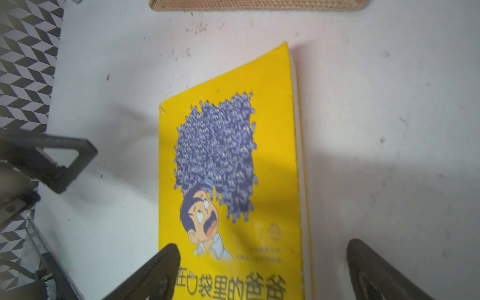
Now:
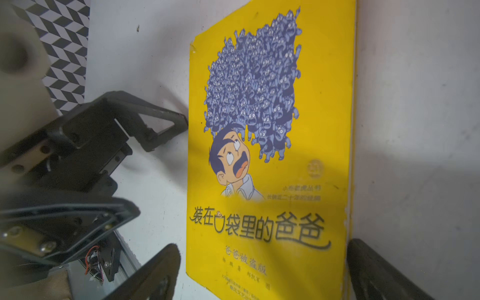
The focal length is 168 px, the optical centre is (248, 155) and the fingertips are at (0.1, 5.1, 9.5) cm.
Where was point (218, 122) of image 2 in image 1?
[188, 181]
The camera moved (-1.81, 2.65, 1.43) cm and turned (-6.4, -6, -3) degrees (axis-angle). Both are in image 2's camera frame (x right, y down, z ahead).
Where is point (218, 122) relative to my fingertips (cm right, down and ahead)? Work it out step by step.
In image 1: (188, 181)
Lens distortion: small, but non-square pixels can throw off triangulation
Estimated depth: about 13.4 cm
Right of the camera: about -2.4 cm
Down from the camera: about -2.4 cm
From the fingertips = (right, down, depth) - fingertips = (-2.4, -2.4, 13.4) - (0.1, 5.1, 9.5) = (-2.5, -7.5, 3.9) cm
If I closed now, would that point be between the fingertips? no
